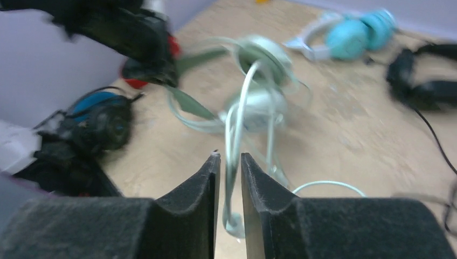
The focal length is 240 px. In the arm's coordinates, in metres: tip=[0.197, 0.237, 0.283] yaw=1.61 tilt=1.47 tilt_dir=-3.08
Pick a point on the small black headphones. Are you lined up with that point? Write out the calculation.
Small black headphones: at (426, 96)
Going straight down, the gripper lands at: (274, 234)
Offset right in the picture: about 0.277 m
Offset up in the picture: about 0.193 m
Picture right, in the arm's axes = (cos(yaw), sin(yaw)) = (cos(1.61), sin(1.61)) = (-0.039, 0.999)
Picture up, in the arm's axes = (-sin(yaw), cos(yaw)) = (-0.999, -0.039)
Move = offset right * picture right + offset up * picture up = 0.277 * (-0.039, 0.999) + 0.193 * (-0.999, -0.039) = (-0.204, 0.269) m
Target = tip + move = (0.197, 0.237) + (-0.204, 0.269) = (-0.007, 0.506) m
Length of the move = sqrt((-0.204)^2 + 0.269^2) = 0.338 m
Lined up (within 0.02 m)? 0.338 >= 0.02, so no
